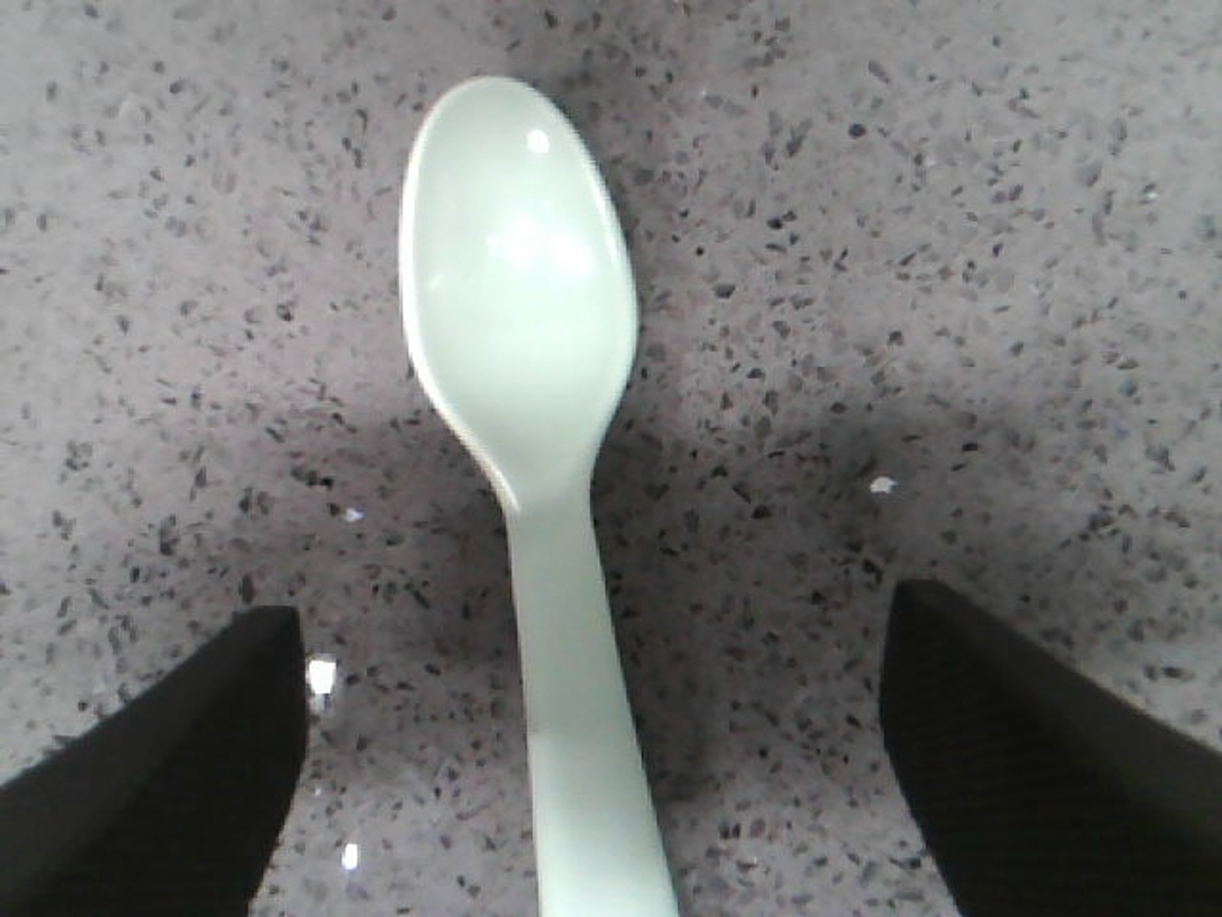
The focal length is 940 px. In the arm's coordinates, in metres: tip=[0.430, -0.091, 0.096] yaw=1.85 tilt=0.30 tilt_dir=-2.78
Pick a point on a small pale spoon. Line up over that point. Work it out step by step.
Small pale spoon: at (516, 276)
Spot straight below the gripper: (594, 614)
Offset right in the image ≈ -0.012 m
Offset up in the image ≈ 0.049 m
Image right, in the arm's axes = (cos(yaw), sin(yaw)) = (cos(1.85), sin(1.85)) = (-0.276, 0.961)
Image up, in the arm's axes = (-sin(yaw), cos(yaw)) = (-0.961, -0.276)
Move = offset right × image right + offset up × image up = -0.012 × (-0.276, 0.961) + 0.049 × (-0.961, -0.276) = (-0.044, -0.025) m
Target = tip + move = (0.430, -0.091) + (-0.044, -0.025) = (0.386, -0.116) m
Length of the move = √((-0.044)² + (-0.025)²) = 0.051 m
Lined up before moving (within 0.02 m)? 0.051 ≥ 0.02, so no
